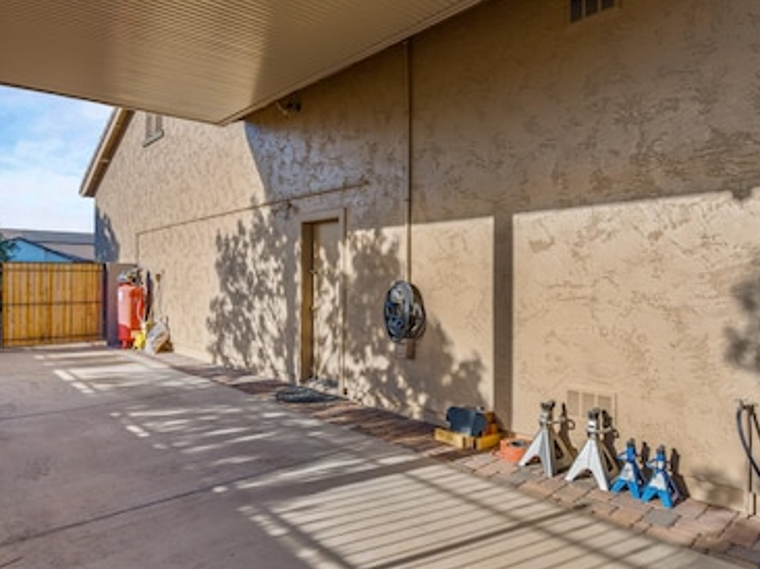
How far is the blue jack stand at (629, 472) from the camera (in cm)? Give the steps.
Endpoints: (632, 438), (617, 492)
Physical size ≈ 35.4 cm
Size in pixels = √((632 - 617)² + (492 - 438)²) = 56 px
Focal length ≈ 560 px
Distance = focal length × physical size / size in pixels = 560 × 35.4 / 56 = 354.0 cm
